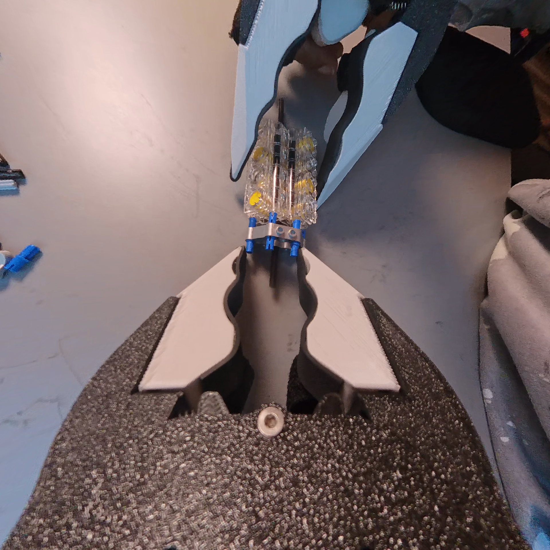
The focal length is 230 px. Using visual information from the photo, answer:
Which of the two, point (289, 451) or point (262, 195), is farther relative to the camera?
point (262, 195)

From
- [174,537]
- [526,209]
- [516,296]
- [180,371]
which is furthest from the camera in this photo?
[526,209]

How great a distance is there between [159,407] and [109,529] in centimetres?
2.2

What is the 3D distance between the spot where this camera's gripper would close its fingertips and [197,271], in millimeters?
51

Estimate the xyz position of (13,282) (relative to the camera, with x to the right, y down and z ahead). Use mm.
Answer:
(-134, 4, 118)

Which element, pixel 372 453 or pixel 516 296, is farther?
pixel 516 296

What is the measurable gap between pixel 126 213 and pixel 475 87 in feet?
1.21

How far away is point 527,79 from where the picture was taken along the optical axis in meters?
0.29

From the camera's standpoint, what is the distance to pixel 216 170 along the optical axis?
0.16m

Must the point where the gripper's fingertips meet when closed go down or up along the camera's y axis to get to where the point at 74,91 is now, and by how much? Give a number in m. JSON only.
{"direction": "up", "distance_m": 0.101}

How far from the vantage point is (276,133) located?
15.8cm

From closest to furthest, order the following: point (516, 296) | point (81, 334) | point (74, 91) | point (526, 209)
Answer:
point (81, 334) < point (74, 91) < point (516, 296) < point (526, 209)

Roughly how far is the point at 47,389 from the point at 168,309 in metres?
0.09

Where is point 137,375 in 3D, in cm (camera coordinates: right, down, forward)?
(-3.9, 2.8, 6.5)

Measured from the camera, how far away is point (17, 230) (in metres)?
0.12

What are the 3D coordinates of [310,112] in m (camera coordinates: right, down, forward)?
(0.031, -0.142, 0.201)

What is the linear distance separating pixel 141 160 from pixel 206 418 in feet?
0.53

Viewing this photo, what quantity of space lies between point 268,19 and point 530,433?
1.028 feet

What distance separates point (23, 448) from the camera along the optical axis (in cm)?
10.7

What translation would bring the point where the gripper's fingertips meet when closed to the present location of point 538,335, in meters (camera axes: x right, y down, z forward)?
(0.183, 0.056, 0.008)

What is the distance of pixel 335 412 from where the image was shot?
0.188ft

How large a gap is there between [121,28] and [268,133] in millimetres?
131

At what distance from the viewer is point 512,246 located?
21.0 centimetres

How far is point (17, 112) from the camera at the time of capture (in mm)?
134

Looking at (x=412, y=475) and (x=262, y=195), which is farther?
(x=262, y=195)

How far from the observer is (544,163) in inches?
13.34

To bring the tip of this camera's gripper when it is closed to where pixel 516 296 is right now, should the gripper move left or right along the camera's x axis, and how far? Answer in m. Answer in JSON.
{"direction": "right", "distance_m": 0.194}
